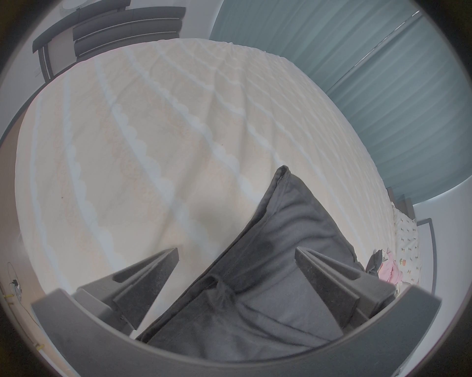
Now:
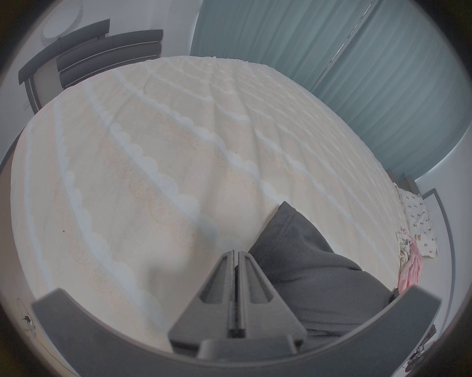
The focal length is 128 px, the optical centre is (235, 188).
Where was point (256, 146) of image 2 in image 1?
[244, 141]
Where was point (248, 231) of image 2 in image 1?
[215, 219]
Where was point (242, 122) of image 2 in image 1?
[236, 115]
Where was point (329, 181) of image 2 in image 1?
[316, 187]
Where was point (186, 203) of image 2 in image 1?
[164, 186]
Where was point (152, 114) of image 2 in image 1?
[152, 98]
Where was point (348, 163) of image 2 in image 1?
[344, 173]
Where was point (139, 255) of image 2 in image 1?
[119, 224]
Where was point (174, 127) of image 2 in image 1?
[168, 114]
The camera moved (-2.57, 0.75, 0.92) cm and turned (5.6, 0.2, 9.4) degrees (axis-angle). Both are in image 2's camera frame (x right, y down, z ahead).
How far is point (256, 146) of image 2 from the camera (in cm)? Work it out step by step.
Same point in image 1: (244, 141)
Lens distortion: small
Corrected for the turn = (244, 141) rotated by (-5.6, -0.2, -9.4) degrees = (237, 154)
Parallax in x = 237 - 256 = -19 px
Pixels from centre = 237 - 235 = 2 px
Depth = (focal length * move right - pixels from centre * move ahead) / parallax = (128 * (-2.57) - 2 * 0.92) / (-19) = (-328.96 - 1.84) / (-19) = -330.8 / (-19) = 17.4 cm
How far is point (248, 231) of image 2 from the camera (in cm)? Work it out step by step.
Same point in image 1: (215, 219)
Lens distortion: small
Corrected for the turn = (215, 219) rotated by (-5.6, -0.2, -9.4) degrees = (220, 236)
Parallax in x = 220 - 248 = -28 px
Pixels from centre = 220 - 235 = -15 px
Depth = (focal length * move right - pixels from centre * move ahead) / parallax = (128 * (-2.57) - (-15) * 0.92) / (-28) = (-328.96 - (-13.8)) / (-28) = -315.16 / (-28) = 11.3 cm
